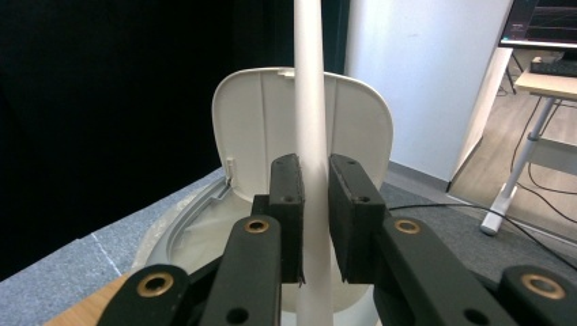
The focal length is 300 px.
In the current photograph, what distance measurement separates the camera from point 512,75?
135.88 inches

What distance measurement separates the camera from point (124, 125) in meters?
1.146

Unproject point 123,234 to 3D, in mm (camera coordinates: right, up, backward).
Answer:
(-838, -366, -1498)

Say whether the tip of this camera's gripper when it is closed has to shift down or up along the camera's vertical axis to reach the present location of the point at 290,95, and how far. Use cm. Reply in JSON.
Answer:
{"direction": "up", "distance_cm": 6.4}

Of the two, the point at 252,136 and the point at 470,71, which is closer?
the point at 252,136

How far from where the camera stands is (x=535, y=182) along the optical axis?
5.852 feet

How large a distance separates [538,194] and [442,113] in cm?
76.9

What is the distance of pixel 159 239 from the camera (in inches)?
10.00

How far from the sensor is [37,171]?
993 millimetres

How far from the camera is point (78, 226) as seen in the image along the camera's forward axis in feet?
3.821

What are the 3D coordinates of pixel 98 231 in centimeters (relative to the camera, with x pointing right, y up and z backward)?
(-97.0, -35.5, -150.7)

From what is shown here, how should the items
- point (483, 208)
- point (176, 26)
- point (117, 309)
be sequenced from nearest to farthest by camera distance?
point (117, 309)
point (176, 26)
point (483, 208)

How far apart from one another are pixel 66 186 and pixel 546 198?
2341mm

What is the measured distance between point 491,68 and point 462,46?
0.694 ft

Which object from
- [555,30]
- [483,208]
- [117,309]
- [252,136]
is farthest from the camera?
[483,208]

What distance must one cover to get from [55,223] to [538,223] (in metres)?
2.175

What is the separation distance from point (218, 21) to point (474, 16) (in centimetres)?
113.4

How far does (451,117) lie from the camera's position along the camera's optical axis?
1.546m

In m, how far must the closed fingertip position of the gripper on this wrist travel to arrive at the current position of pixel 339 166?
0.020

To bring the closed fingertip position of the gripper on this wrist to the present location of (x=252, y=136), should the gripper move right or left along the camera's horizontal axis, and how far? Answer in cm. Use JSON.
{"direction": "left", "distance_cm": 4.3}

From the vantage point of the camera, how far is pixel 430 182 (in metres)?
1.742

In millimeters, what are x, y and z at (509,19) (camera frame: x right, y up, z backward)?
(968, 625, -1282)

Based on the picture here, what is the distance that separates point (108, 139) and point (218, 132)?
1.031 m

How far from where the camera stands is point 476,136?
1918 mm

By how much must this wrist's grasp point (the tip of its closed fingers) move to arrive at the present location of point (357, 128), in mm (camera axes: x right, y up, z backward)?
(49, 35, -135)

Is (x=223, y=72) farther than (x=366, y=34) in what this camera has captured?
No

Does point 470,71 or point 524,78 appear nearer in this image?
point 524,78
